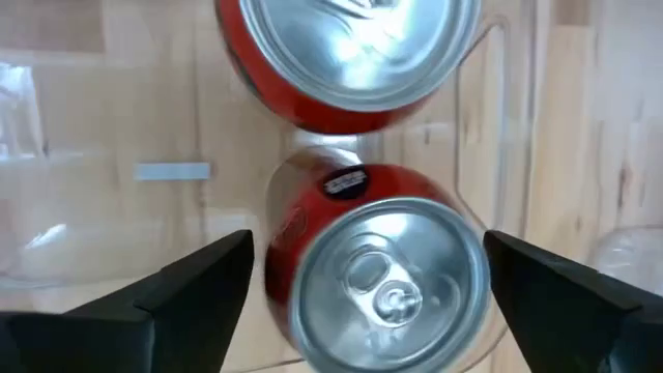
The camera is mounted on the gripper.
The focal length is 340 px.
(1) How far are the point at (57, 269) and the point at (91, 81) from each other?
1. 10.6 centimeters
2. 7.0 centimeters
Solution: 1
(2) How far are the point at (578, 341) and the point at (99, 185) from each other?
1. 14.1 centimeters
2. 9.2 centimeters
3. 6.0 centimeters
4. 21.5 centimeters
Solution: 4
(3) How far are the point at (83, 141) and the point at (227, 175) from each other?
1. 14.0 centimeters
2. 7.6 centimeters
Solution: 2
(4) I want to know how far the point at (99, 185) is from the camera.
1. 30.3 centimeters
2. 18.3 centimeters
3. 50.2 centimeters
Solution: 2
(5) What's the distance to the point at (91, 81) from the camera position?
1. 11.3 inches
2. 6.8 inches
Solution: 2
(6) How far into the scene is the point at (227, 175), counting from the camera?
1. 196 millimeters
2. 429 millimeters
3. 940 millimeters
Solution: 1
